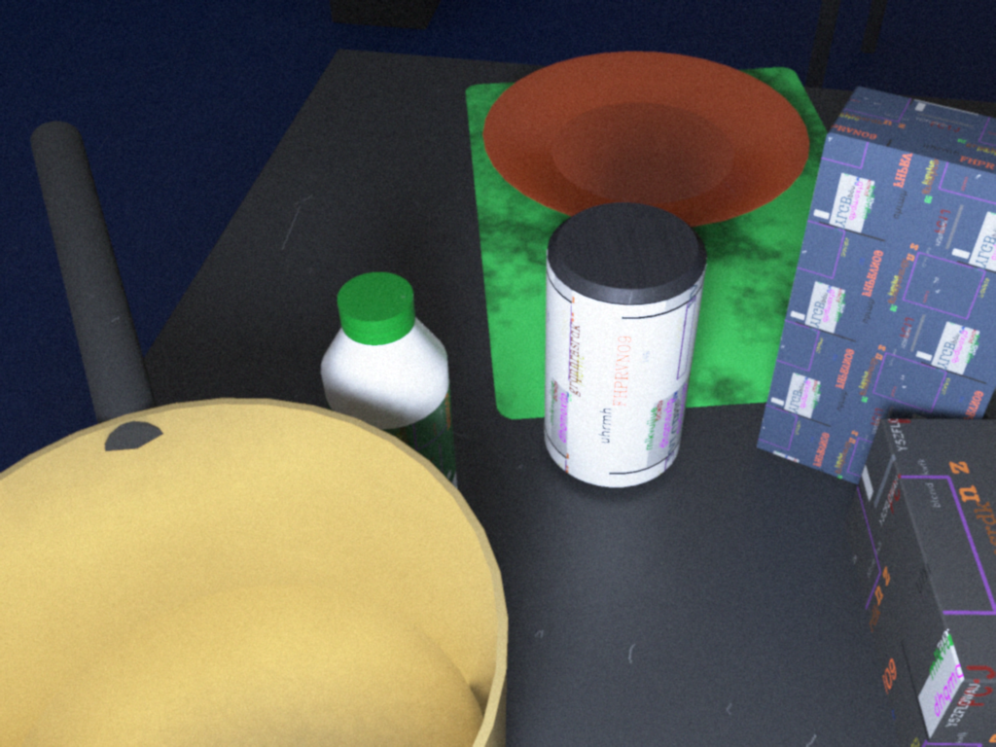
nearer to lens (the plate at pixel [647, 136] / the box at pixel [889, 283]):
the box
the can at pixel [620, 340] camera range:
43.3 centimeters
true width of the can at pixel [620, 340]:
6.3 centimeters
